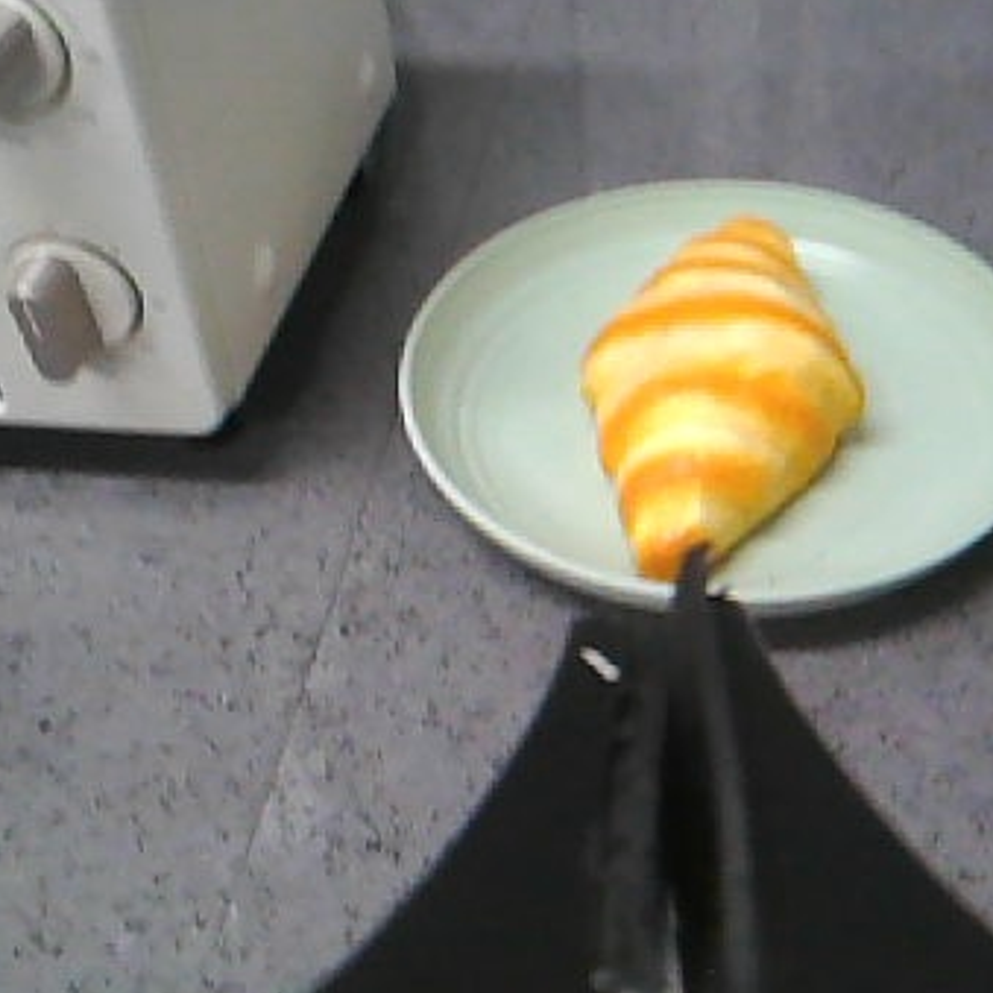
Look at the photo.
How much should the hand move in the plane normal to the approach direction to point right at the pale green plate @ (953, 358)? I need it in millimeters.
96 to the right, 100 down
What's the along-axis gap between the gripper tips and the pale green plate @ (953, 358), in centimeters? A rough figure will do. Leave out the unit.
33
